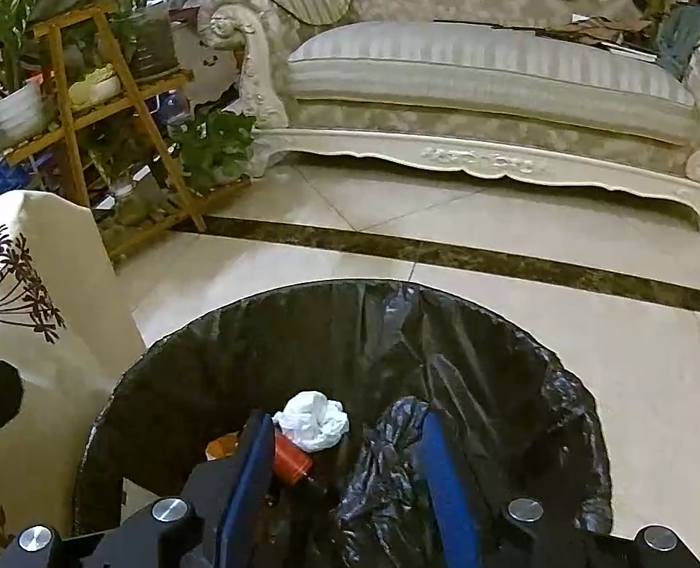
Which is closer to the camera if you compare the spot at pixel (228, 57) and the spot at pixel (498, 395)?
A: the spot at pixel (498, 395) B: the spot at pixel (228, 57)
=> A
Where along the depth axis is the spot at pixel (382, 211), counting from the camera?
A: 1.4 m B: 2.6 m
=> A
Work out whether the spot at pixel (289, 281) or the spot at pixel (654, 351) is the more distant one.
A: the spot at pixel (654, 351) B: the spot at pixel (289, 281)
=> B
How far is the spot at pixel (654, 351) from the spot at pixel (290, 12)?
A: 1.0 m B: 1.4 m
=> B
